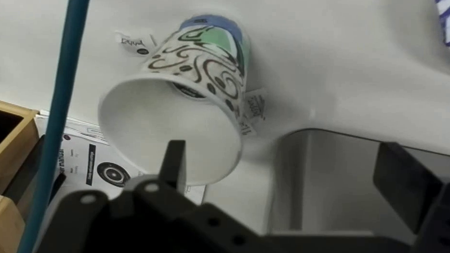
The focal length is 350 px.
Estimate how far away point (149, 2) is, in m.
0.28
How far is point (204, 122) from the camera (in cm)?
24.8
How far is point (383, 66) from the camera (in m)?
0.27
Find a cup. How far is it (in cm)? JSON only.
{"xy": [175, 102], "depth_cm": 25.4}
